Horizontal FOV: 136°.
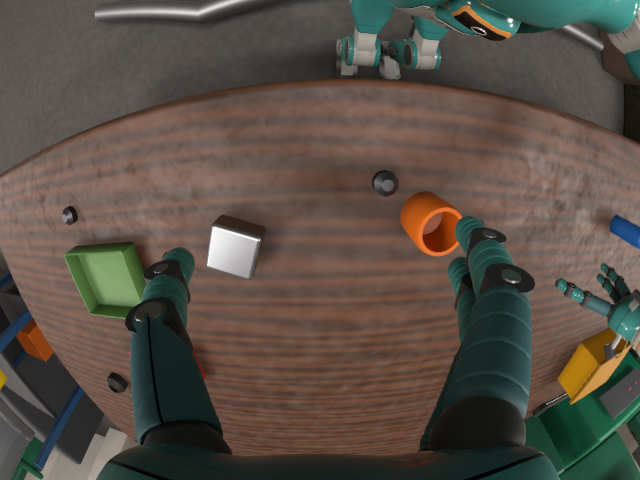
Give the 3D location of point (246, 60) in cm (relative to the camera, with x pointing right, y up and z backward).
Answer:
(-34.4, 84.0, -103.4)

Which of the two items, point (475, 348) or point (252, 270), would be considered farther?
point (252, 270)

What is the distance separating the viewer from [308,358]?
620mm

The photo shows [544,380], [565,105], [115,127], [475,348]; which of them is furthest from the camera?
[565,105]

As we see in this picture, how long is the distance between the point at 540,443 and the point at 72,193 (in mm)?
3656

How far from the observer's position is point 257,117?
1.302 feet

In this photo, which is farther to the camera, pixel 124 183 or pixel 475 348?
pixel 124 183

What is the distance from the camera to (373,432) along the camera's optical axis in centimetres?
82.0

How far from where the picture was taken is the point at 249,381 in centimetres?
66.2

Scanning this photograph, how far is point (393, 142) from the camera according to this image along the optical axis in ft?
1.372

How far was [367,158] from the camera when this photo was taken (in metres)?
0.429

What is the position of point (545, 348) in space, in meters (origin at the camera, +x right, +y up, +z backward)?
(0.830, -0.399, -0.689)

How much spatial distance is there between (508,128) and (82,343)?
134.8 centimetres

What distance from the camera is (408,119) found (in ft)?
1.317

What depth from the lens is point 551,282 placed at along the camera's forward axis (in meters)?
0.559

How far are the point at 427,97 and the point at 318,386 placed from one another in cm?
73.1

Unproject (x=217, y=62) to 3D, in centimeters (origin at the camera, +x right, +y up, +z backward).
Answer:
(-48.9, 84.7, -102.8)

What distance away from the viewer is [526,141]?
16.08 inches

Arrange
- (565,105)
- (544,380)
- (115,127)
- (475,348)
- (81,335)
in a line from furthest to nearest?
1. (565,105)
2. (544,380)
3. (81,335)
4. (115,127)
5. (475,348)

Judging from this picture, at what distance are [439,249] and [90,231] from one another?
2.412 ft

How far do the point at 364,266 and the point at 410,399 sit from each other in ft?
1.795

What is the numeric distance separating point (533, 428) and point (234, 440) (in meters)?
2.910

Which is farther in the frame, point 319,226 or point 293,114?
point 319,226
